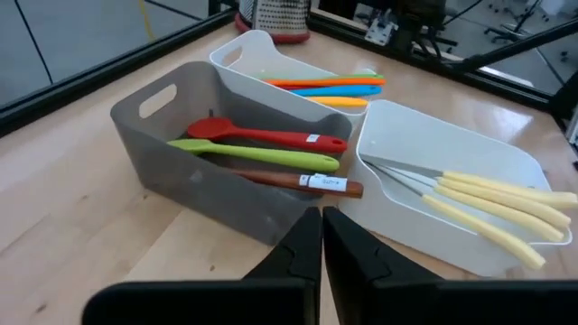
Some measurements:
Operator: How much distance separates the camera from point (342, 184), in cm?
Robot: That's 21.1 cm.
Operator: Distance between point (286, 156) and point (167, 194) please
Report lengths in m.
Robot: Just about 0.124 m.
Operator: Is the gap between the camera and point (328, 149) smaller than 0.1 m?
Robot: No
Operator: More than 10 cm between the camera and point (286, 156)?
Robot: Yes
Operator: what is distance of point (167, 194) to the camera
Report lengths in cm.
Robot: Depth: 28.0 cm.
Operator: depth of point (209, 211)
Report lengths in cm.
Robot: About 27.1 cm.
